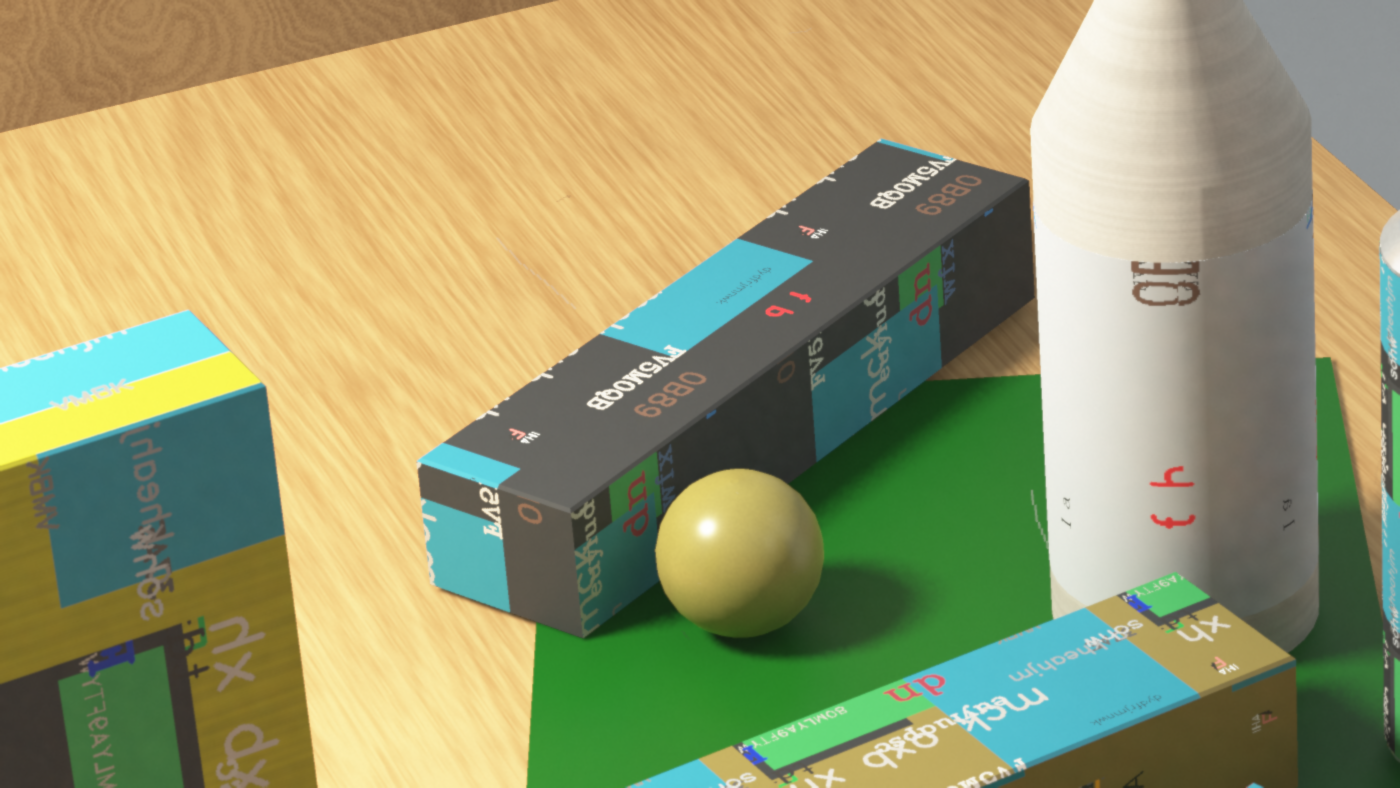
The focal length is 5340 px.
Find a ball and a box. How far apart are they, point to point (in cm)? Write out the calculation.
Ball: pixel (739, 553), depth ≈ 124.6 cm
Box: pixel (725, 380), depth ≈ 130.5 cm
Gap across the image ≈ 4.1 cm
Depth gap = 130.5 - 124.6 = 5.9 cm
Straight-line distance = √(gap across the image² + depth gap²) = √(4.1² + 5.9²) = 7.2 cm
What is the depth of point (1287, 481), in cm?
122.6
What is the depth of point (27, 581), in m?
1.045
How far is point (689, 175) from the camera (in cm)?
148.2
